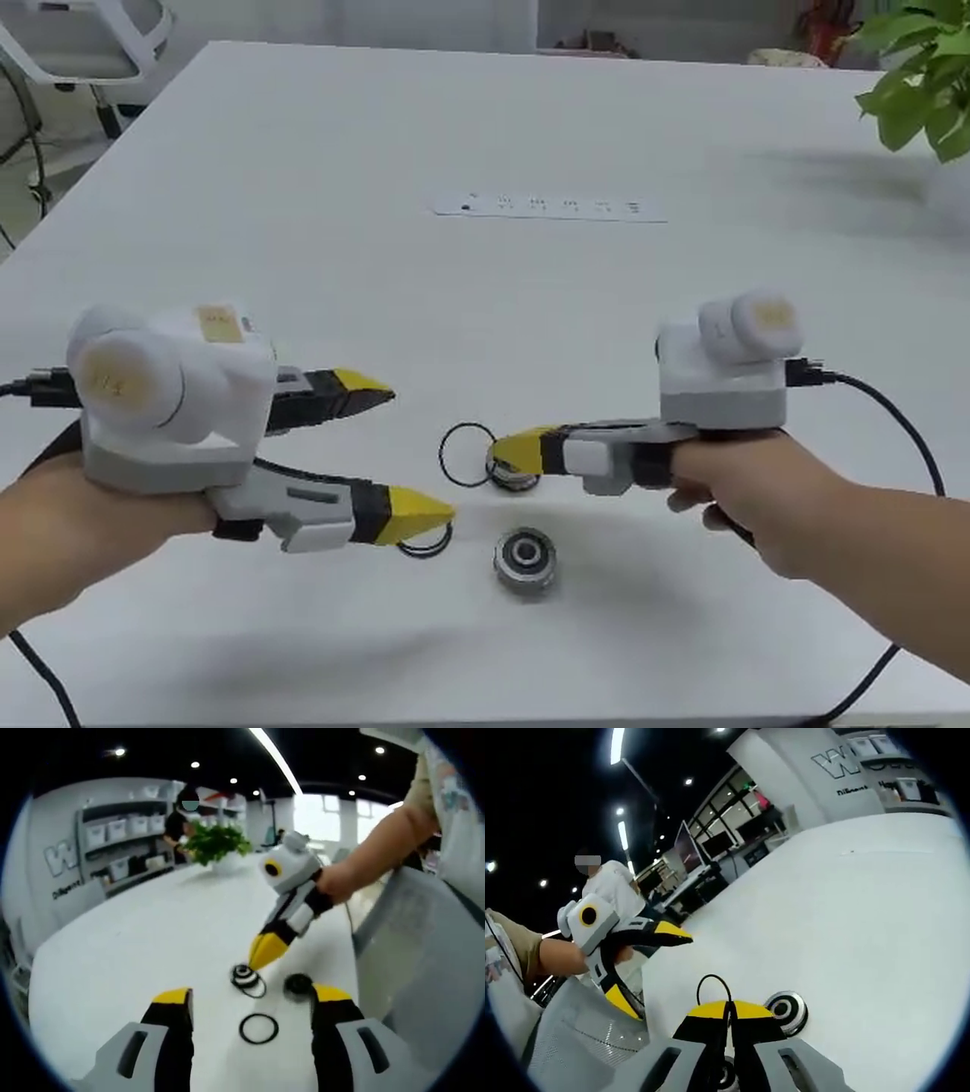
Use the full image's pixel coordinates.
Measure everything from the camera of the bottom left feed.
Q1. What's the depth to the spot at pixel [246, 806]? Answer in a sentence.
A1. Looking through the camera, the spot at pixel [246, 806] is about 4393 millimetres away.

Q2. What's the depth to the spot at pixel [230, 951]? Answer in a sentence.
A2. Looking through the camera, the spot at pixel [230, 951] is about 297 millimetres away.

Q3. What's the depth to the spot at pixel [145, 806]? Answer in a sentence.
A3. Looking through the camera, the spot at pixel [145, 806] is about 1594 millimetres away.

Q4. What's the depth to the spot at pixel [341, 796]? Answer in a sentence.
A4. Looking through the camera, the spot at pixel [341, 796] is about 3284 millimetres away.

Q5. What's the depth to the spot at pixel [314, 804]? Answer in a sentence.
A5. Looking through the camera, the spot at pixel [314, 804] is about 3770 millimetres away.

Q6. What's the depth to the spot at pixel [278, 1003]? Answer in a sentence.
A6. Looking through the camera, the spot at pixel [278, 1003] is about 193 millimetres away.

